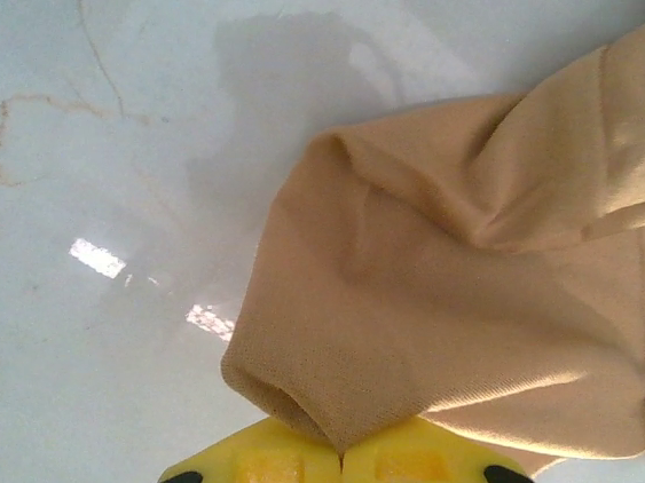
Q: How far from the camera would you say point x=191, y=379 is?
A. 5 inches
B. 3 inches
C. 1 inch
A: A
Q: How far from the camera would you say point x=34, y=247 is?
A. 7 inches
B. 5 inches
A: B
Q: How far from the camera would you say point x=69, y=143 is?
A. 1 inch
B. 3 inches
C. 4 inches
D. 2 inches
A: C
